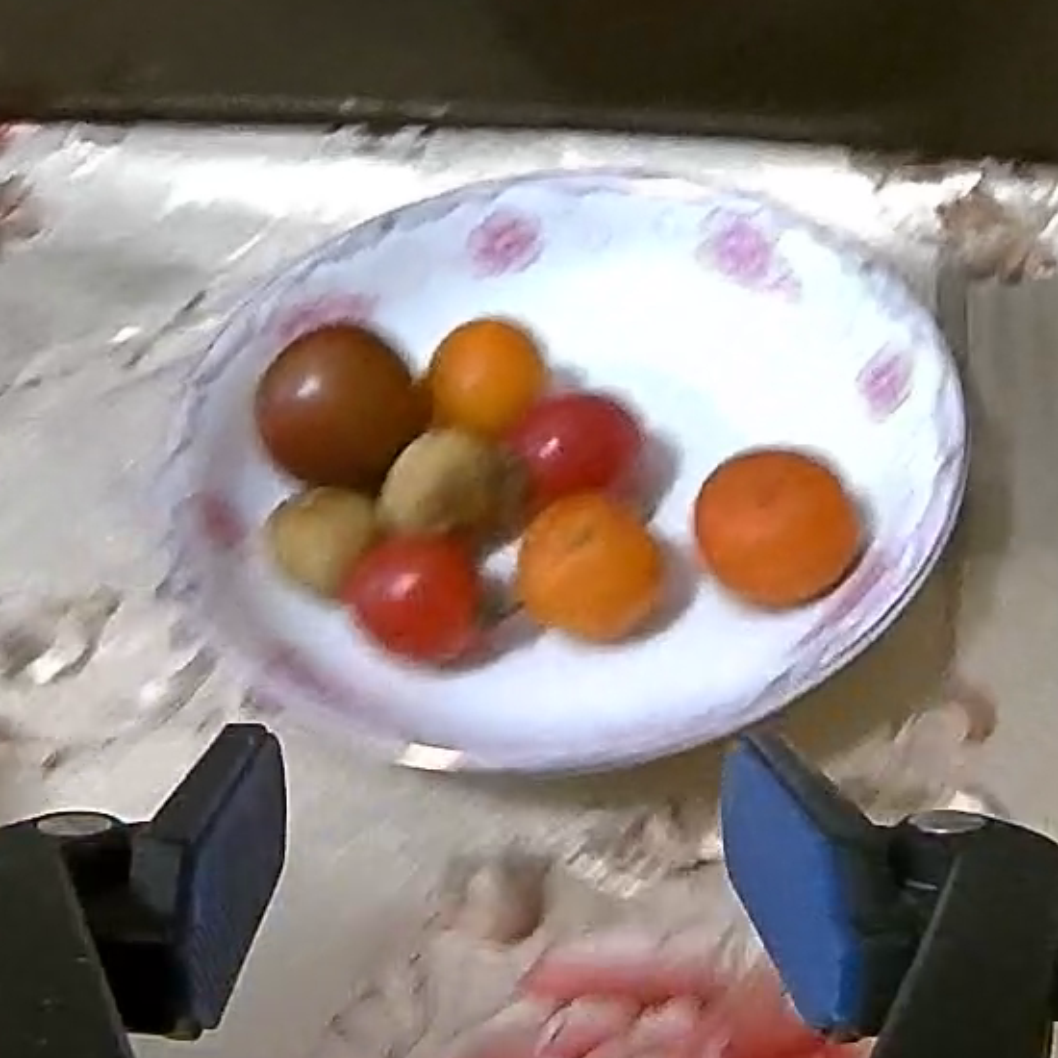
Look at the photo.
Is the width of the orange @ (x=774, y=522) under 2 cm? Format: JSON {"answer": false}
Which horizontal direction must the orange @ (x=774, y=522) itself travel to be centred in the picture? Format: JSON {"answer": "left"}
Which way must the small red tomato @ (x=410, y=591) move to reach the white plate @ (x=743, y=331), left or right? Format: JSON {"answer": "right"}
